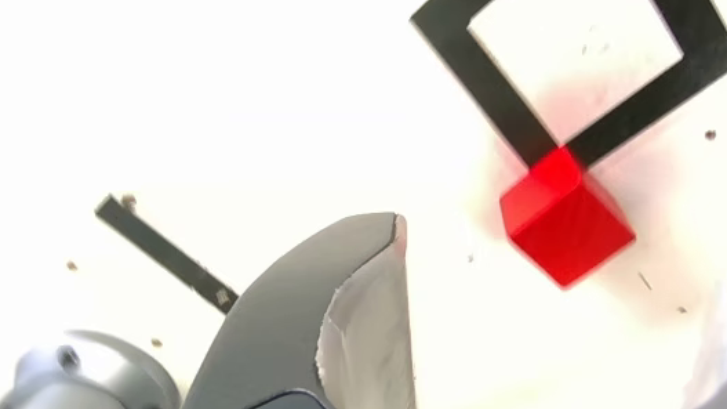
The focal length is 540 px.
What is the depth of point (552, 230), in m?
0.230
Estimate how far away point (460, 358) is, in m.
0.328
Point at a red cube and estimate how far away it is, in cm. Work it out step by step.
Pixel: (563, 220)
Endpoints: (524, 178), (601, 262)
Apparent size = √((601 - 524)² + (262 - 178)²) = 114 px
Real size ≈ 5.2 cm
Depth = focal length × real size / apparent size = 540 × 5.2 / 114 = 24.6 cm
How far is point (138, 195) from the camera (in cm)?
28.0
